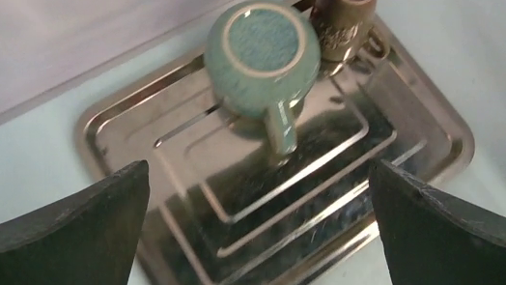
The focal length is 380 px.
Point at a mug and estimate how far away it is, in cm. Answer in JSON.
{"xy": [262, 57], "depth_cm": 31.6}
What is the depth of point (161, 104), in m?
0.389
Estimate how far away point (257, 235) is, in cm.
35.8
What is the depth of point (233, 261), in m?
0.350
